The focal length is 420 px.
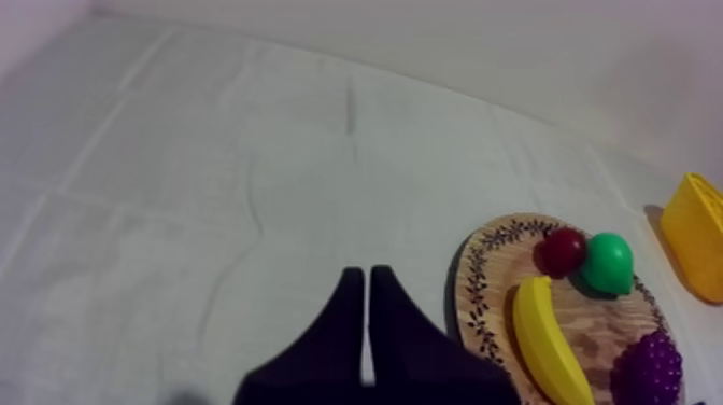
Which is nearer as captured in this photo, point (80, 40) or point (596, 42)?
point (80, 40)

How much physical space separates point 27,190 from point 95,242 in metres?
0.110

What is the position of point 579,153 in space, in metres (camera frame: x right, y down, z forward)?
(0.388, -0.093, 0.664)

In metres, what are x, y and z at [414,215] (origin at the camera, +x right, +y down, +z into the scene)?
(0.054, 0.010, 0.424)

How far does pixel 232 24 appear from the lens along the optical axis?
1.979ft

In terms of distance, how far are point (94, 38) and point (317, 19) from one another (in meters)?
0.359

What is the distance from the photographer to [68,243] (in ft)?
0.961

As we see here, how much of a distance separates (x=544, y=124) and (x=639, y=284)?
359 mm

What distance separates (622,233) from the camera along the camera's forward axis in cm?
53.7

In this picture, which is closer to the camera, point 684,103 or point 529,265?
point 529,265

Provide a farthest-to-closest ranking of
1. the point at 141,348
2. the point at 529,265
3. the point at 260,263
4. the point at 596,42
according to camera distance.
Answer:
the point at 596,42 → the point at 529,265 → the point at 260,263 → the point at 141,348

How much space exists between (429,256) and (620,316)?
23.8 cm

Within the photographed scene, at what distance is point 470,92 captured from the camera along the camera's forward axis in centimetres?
67.4

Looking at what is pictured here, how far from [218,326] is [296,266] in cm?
8.5

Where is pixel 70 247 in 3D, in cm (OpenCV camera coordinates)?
(-25.0, 3.5, 29.2)

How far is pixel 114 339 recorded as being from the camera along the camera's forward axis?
0.258m

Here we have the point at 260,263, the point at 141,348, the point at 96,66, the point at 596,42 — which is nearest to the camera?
the point at 141,348

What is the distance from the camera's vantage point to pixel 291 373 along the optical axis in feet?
0.233

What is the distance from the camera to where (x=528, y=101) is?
680 millimetres

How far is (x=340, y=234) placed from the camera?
0.382 m

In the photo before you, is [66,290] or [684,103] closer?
[66,290]

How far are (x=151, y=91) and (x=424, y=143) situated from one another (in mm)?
354

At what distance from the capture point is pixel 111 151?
373 millimetres
